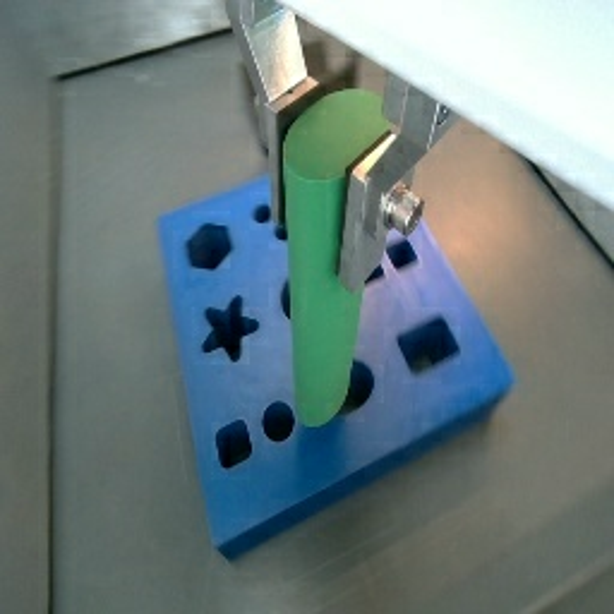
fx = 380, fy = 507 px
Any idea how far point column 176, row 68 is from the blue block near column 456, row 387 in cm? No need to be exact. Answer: 50
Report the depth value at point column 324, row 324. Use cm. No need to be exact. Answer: 17
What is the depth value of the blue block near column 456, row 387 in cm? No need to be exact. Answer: 27
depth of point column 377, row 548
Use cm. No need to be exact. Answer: 27
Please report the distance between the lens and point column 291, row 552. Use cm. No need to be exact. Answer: 27
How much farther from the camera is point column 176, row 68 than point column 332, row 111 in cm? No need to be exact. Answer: 41
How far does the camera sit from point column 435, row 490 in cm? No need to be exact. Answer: 29
